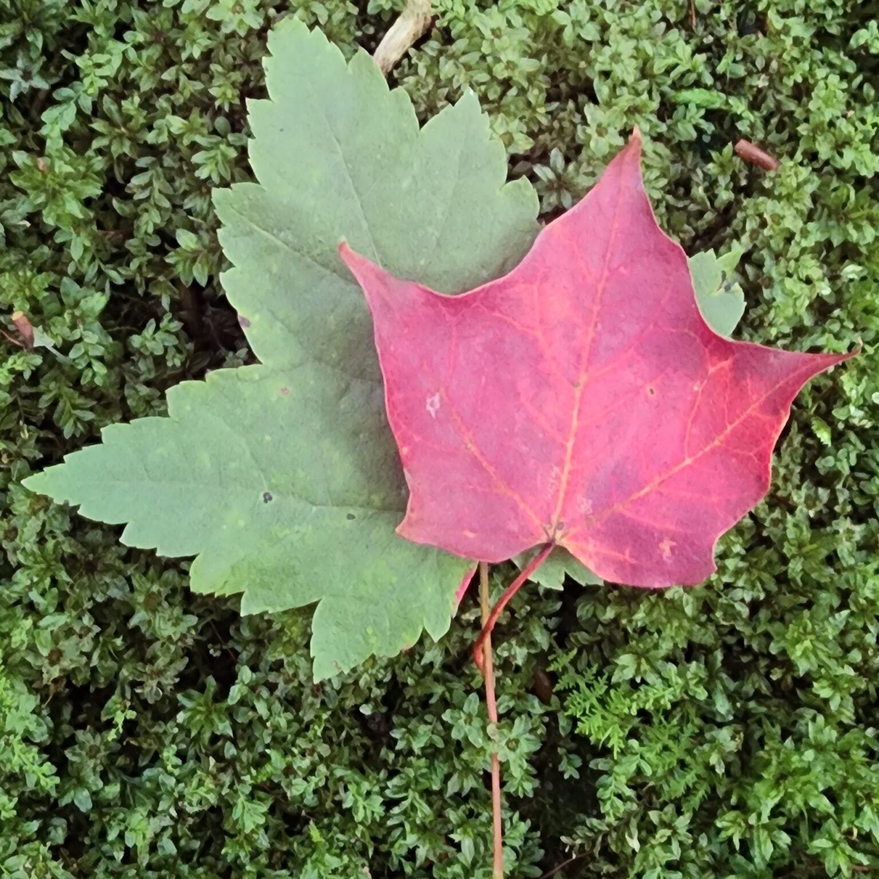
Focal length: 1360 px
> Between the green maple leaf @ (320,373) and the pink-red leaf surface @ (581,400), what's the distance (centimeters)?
3.7 cm
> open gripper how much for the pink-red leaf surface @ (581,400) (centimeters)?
5.5 cm
